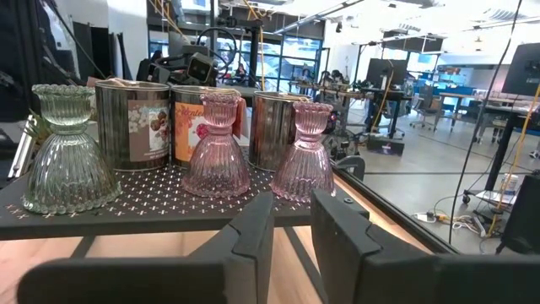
**Question:** What's the depth to the spot at (506, 111)? Roughly is fine.
**Answer:** 8 feet.

**Question:** Is the separation between the spot at (386, 181) and the camera under 20 feet?
**Answer:** Yes.

**Question:** Quick one: depth of the spot at (445, 72)? Roughly is fine.
**Answer:** 17 feet.

**Question:** Camera distance of the spot at (80, 15)? Roughly is fine.
**Answer:** 13 feet.

**Question:** I'm checking: the spot at (213, 248) further than 0.44 feet from the camera?
**Answer:** No.

